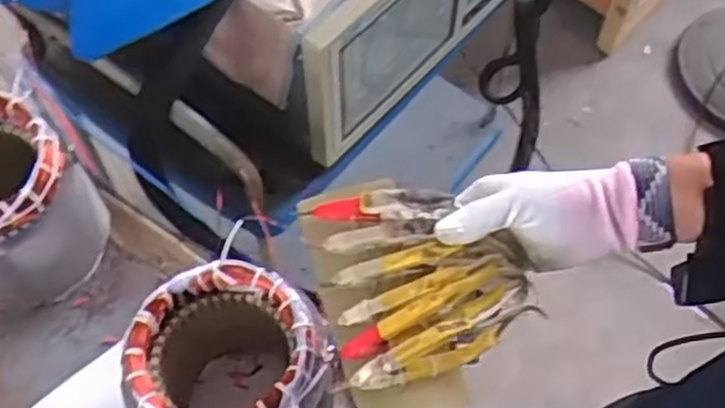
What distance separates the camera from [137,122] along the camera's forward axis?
100.5 cm

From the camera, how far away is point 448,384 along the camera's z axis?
0.539 metres

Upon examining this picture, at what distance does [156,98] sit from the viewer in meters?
0.965

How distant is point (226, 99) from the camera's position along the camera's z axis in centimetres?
99.7

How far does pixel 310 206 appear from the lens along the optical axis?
0.581 meters

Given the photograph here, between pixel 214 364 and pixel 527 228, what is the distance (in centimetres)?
34.5

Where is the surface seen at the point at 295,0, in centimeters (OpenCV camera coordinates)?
(-7.4, -22.2, 88.8)

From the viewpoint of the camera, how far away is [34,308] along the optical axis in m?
0.775

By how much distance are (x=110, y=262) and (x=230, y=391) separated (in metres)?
0.195

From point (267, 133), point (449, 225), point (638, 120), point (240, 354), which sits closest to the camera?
point (449, 225)

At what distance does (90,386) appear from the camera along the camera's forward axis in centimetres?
73.5

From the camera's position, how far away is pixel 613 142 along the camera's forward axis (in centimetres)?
202.4

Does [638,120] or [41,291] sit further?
[638,120]

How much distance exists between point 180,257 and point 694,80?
168.3cm

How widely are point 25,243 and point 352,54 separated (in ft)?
1.418

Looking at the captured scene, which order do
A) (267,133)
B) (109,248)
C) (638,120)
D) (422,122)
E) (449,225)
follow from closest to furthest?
(449,225)
(109,248)
(267,133)
(422,122)
(638,120)

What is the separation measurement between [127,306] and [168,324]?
0.166 metres

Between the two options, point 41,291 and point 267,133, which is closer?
point 41,291

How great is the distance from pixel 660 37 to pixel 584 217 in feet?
5.993

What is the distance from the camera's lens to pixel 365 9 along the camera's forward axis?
0.907m

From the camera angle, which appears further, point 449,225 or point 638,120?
point 638,120

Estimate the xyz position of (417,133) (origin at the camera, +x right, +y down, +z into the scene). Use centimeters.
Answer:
(12.3, -15.8, 179.9)

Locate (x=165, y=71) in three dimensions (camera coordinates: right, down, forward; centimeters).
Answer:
(-22.8, -15.3, 93.8)
